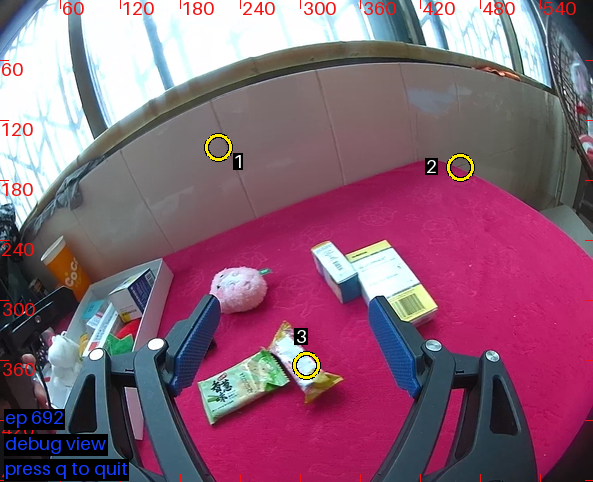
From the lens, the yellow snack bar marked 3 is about 17.3 cm away.
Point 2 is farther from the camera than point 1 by 13.5 cm.
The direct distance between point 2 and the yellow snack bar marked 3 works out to 65.6 cm.
